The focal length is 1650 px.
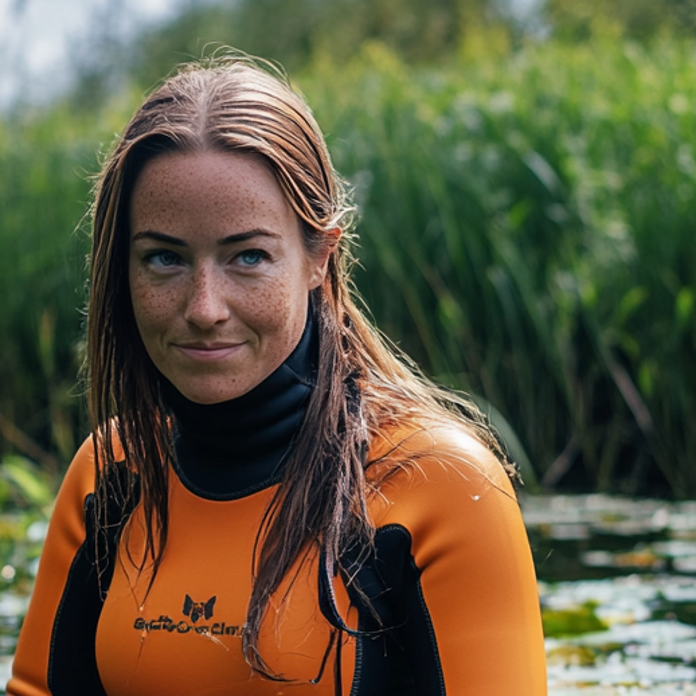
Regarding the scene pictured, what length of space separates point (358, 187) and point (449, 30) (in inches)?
390

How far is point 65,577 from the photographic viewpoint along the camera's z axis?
244 cm

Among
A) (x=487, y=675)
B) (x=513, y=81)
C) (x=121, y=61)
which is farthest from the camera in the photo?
(x=121, y=61)

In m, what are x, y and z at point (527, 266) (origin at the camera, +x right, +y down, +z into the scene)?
(0.64, -0.29, 6.07)

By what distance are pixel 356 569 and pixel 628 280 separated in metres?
3.92

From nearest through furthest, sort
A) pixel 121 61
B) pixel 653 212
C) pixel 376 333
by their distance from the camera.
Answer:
pixel 376 333 < pixel 653 212 < pixel 121 61

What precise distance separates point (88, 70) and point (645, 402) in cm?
463

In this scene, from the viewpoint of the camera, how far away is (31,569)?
15.7 feet

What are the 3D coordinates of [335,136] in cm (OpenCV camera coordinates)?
(-5, -85, 677)

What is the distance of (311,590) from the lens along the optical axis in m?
2.20

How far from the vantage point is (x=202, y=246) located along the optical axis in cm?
217

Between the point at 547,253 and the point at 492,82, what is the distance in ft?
4.64

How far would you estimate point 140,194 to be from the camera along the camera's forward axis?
7.31 feet

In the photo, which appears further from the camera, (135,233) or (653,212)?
(653,212)

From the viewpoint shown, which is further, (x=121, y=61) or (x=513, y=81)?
(x=121, y=61)

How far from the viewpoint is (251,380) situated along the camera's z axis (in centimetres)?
223

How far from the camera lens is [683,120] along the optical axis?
6376 millimetres

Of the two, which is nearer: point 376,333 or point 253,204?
point 253,204

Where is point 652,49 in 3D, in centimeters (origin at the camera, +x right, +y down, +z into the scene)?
(151, -148, 850)

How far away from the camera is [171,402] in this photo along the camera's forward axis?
94.9 inches

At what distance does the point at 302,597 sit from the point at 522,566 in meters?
0.29

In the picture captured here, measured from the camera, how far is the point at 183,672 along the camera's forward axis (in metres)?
2.23

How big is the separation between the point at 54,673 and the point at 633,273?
386 cm
